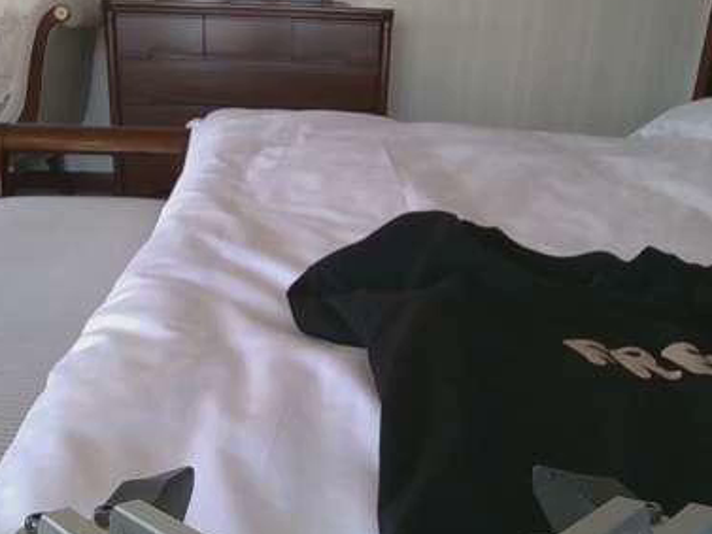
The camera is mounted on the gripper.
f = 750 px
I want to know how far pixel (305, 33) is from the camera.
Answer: Approx. 304.4 centimeters
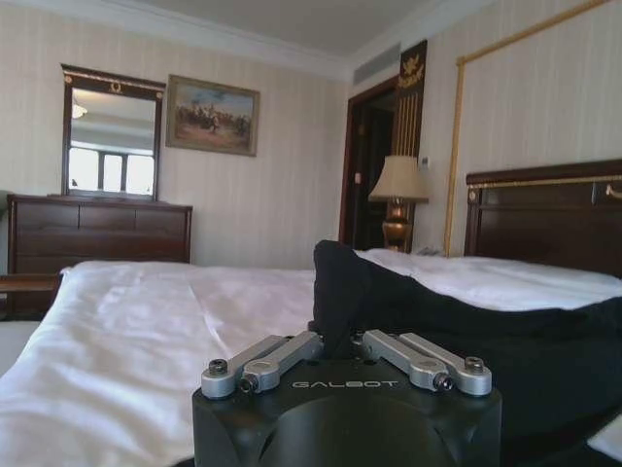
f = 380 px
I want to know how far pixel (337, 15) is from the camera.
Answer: Approx. 308.3 centimeters
